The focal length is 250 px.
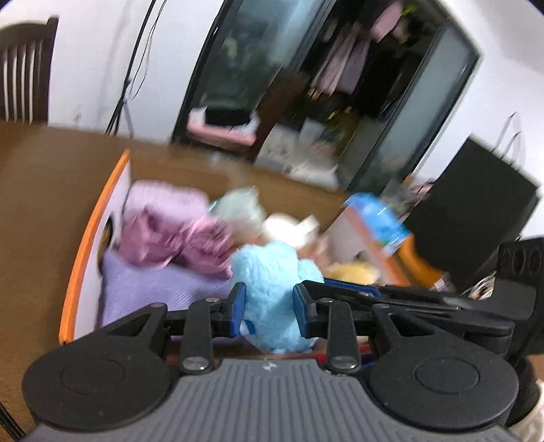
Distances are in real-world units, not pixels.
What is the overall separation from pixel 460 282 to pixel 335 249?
0.318 m

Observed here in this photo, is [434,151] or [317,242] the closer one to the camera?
[317,242]

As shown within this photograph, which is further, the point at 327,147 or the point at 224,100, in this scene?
the point at 327,147

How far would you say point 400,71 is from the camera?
8.442 ft

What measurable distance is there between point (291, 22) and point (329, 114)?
2.122m

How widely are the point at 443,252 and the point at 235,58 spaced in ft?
5.565

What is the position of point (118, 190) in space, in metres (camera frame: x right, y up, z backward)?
(-0.154, 0.038, -0.221)

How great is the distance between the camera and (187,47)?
1.207 metres

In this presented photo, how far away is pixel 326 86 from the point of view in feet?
8.463

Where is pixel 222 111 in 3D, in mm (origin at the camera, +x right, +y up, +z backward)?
(-301, 715, -1425)

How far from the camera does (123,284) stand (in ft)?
0.528

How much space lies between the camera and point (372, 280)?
28.6cm

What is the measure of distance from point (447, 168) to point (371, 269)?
1.397 ft

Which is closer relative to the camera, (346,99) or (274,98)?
(274,98)

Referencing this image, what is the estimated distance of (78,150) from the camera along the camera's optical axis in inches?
12.19

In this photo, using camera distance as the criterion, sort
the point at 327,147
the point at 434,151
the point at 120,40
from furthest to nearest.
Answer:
1. the point at 327,147
2. the point at 434,151
3. the point at 120,40

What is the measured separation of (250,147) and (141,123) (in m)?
0.789

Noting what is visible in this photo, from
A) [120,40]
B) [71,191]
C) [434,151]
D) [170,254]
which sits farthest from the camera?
[434,151]

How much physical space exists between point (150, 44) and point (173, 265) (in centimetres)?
158.4

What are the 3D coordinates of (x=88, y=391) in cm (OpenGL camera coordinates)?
(-4.3, -3.8, -3.8)

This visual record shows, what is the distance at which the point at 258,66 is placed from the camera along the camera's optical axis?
5.076 feet

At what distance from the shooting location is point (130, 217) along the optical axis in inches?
9.21

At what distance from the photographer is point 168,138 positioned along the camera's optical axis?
159.7 cm
